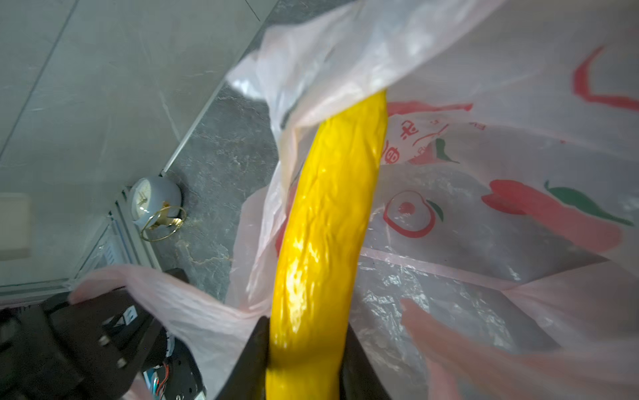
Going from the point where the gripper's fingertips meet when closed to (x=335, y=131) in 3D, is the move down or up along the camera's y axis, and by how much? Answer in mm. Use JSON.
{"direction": "up", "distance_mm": 69}

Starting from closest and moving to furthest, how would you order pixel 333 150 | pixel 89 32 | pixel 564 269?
1. pixel 333 150
2. pixel 564 269
3. pixel 89 32

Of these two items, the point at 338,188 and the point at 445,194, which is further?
the point at 445,194

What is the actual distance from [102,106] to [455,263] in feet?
1.894

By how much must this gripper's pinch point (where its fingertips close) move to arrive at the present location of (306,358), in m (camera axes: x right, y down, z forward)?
(-0.001, -0.006, -0.028)

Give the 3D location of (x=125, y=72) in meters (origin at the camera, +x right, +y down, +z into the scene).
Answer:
(-0.312, -0.204, 0.382)

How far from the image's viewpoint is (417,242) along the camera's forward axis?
0.236 meters

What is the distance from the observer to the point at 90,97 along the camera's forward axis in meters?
0.376

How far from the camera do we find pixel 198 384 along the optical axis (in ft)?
1.075

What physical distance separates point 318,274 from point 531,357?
24.0 centimetres

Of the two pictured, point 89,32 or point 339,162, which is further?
point 89,32

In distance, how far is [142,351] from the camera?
165mm

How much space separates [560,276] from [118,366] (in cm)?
34.2

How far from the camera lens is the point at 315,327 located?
6.8 centimetres

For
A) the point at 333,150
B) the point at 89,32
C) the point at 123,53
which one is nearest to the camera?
the point at 333,150

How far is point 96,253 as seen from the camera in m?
0.513

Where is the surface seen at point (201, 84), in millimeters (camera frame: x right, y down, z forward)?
(-225, -228, 471)

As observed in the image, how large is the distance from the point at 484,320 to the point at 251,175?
0.319 m

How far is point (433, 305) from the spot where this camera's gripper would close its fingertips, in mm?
183

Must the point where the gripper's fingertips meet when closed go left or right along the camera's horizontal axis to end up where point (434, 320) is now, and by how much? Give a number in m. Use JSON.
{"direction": "right", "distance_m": 0.124}

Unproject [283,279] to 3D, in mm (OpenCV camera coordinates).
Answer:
(-8, 24, 72)

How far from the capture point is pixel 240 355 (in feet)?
0.233

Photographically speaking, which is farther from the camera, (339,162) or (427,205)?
(427,205)

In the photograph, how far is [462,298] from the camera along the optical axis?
213 millimetres

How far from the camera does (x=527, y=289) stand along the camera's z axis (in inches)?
7.65

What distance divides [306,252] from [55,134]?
54.0 centimetres

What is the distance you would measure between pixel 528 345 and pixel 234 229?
347 millimetres
